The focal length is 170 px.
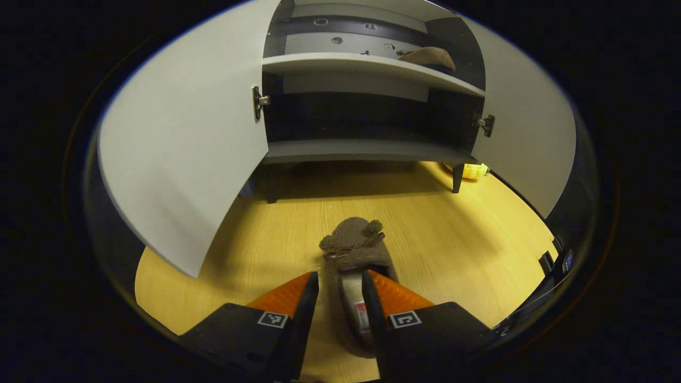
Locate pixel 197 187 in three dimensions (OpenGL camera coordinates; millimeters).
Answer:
(-120, 7, -105)

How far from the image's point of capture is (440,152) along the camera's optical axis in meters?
0.321

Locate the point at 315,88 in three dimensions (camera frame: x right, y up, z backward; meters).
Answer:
(-0.078, 0.387, -0.440)

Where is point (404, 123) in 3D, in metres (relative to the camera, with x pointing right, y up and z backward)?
(0.230, 0.289, -0.527)

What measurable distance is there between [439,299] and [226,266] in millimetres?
352

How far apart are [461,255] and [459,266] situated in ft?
0.100

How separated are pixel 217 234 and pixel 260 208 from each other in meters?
0.123

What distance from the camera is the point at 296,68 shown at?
293mm

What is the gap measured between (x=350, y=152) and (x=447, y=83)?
32.0cm

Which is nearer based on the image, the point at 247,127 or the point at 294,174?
the point at 247,127

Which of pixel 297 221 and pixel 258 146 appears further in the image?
pixel 297 221

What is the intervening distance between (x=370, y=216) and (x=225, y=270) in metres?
0.301

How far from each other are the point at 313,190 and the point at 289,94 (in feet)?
1.212

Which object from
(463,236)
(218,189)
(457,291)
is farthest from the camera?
(463,236)

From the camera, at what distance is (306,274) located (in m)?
0.137

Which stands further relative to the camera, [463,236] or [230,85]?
[463,236]

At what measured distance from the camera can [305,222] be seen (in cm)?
32.0

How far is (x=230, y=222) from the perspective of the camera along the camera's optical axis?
1.013 ft

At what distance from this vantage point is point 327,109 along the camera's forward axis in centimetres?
48.6

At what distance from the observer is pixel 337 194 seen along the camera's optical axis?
1.292 ft

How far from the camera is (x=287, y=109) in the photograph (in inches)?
18.52

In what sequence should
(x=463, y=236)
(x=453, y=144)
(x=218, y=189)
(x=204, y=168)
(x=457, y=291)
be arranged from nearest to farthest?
(x=204, y=168) → (x=218, y=189) → (x=457, y=291) → (x=463, y=236) → (x=453, y=144)

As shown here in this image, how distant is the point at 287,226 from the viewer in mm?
310
